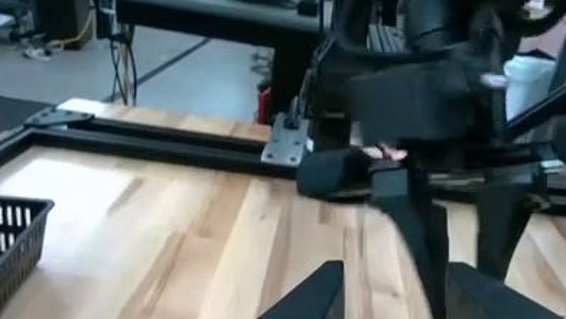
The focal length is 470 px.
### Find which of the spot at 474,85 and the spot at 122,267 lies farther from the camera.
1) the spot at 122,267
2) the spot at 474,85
1

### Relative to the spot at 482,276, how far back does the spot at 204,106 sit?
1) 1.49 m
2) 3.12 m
2

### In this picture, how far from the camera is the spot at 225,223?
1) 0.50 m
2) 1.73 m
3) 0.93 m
1

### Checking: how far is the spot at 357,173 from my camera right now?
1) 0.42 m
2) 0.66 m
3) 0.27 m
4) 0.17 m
3

